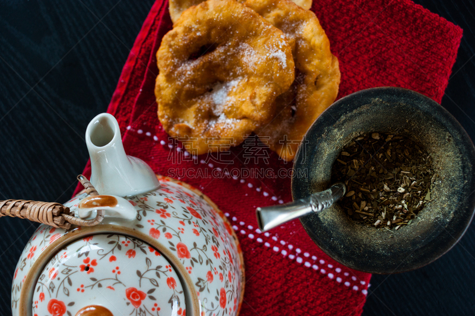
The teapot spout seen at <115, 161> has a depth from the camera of 22.7 cm.
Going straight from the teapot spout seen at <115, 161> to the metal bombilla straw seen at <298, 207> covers 10.4 cm.
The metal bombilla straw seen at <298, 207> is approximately 0.9 cm in width.
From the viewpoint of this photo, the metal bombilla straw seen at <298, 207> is 22.1 cm away.
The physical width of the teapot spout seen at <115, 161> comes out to 2.4 cm.
